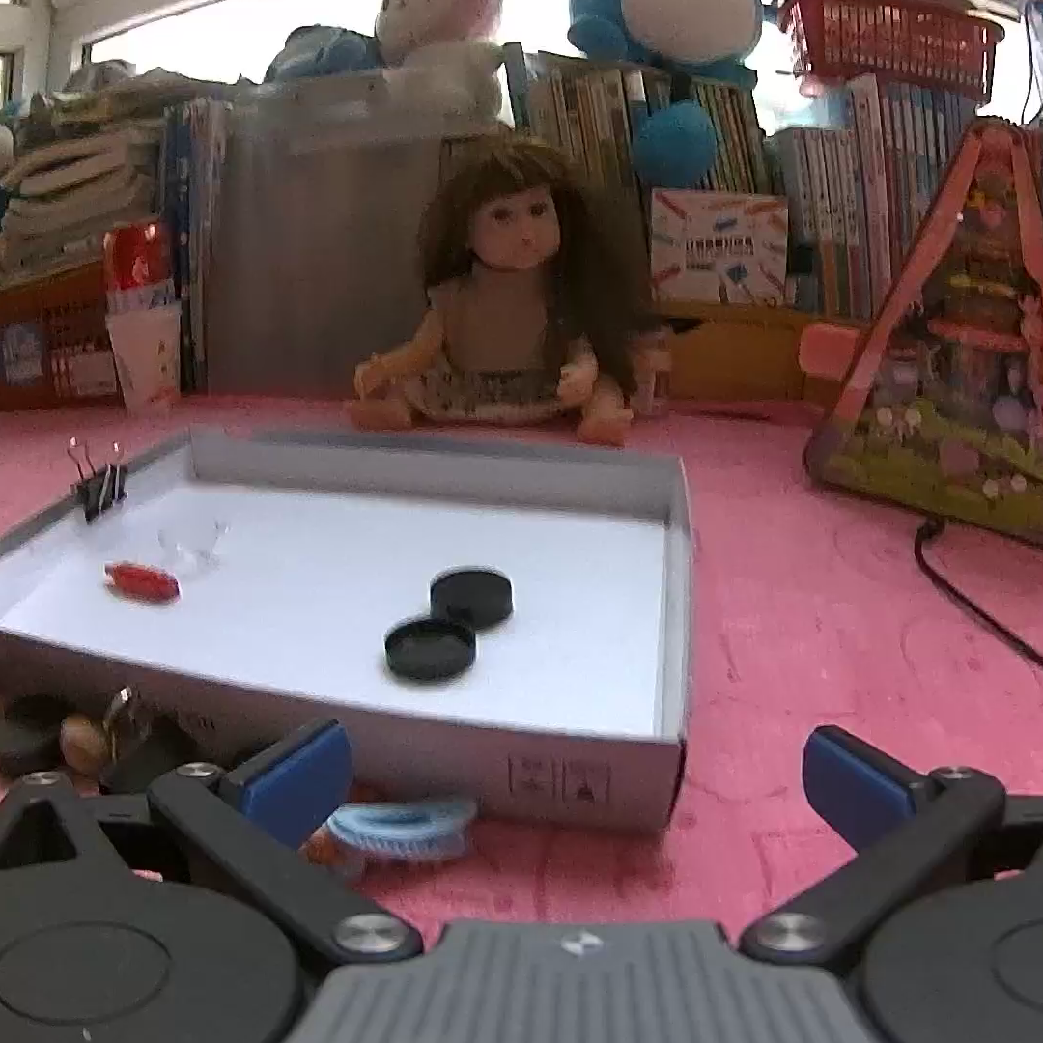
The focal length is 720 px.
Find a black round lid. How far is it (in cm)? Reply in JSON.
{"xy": [471, 594], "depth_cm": 28.3}
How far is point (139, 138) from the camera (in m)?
0.514
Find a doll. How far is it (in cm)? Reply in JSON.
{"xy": [530, 327], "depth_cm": 52.0}
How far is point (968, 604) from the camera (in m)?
0.304
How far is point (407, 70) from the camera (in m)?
0.535
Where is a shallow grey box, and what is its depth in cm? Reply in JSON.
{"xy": [503, 747], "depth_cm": 17.7}
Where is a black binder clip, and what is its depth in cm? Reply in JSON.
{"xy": [100, 485], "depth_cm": 31.8}
